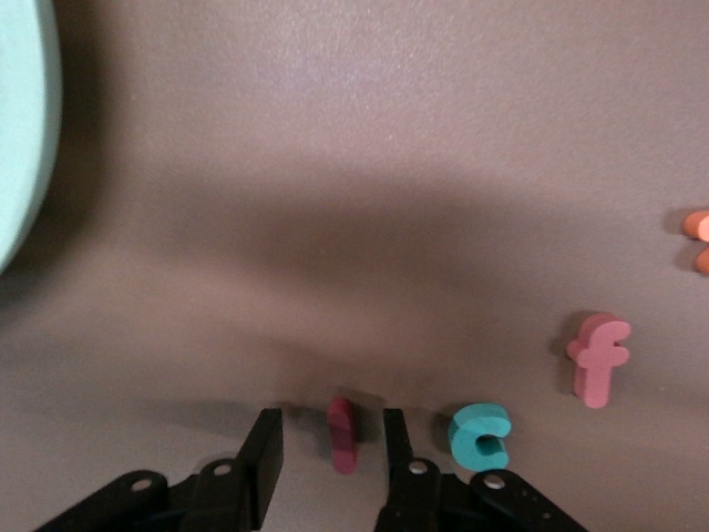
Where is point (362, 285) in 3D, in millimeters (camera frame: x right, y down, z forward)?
(2, 5, 145)

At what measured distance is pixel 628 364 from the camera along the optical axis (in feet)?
0.495

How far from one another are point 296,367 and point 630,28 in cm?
14.7

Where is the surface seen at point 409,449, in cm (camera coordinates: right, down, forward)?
(1.5, 5.4, 12.8)

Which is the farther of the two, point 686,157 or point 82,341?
point 82,341

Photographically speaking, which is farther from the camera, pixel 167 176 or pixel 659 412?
pixel 659 412

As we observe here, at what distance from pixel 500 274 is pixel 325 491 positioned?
110 millimetres

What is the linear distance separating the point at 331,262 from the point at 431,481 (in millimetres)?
72

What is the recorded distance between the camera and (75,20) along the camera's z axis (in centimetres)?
12.2

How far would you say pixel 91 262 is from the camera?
144 millimetres

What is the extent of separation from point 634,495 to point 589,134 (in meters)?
0.141

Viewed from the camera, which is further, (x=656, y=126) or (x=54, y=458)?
(x=54, y=458)

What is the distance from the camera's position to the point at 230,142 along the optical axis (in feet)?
0.433

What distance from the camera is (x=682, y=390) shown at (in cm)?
15.3

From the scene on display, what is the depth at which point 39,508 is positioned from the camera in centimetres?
17.7

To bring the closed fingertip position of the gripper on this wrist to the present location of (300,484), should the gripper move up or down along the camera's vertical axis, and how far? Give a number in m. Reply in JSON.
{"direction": "down", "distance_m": 0.023}

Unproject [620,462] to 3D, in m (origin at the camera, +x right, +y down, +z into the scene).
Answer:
(0.101, 0.074, 0.163)

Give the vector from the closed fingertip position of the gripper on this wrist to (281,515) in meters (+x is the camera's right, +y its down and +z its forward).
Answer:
(-0.021, 0.039, 0.011)

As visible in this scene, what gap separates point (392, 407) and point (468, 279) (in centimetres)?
5.5

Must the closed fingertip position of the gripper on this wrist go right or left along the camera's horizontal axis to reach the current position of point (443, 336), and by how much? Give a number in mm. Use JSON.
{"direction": "right", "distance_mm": 40}

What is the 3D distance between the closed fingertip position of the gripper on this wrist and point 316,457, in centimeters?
1.2

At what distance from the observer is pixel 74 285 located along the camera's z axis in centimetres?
14.6

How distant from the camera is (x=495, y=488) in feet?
0.344

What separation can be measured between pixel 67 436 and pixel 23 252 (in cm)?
7.5

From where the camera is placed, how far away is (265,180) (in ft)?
0.444
